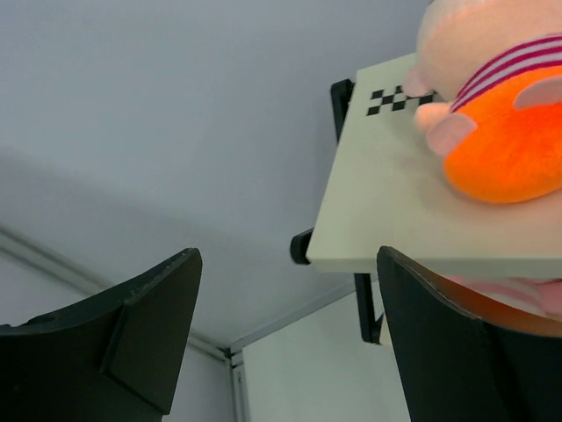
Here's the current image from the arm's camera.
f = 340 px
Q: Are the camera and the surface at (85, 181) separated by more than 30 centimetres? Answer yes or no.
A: yes
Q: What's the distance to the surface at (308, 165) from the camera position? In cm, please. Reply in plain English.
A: The distance between the lens and the surface at (308, 165) is 52.9 centimetres.
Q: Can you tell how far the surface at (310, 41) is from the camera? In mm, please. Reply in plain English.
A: The distance between the lens and the surface at (310, 41) is 412 millimetres.
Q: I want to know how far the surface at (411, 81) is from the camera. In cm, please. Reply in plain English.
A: Seen from the camera, the surface at (411, 81) lies at a depth of 26.8 centimetres.
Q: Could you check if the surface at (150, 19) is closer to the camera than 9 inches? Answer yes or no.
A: no
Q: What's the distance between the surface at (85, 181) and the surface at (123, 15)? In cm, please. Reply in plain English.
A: Measured point to point, the surface at (85, 181) and the surface at (123, 15) are 22.5 centimetres apart.
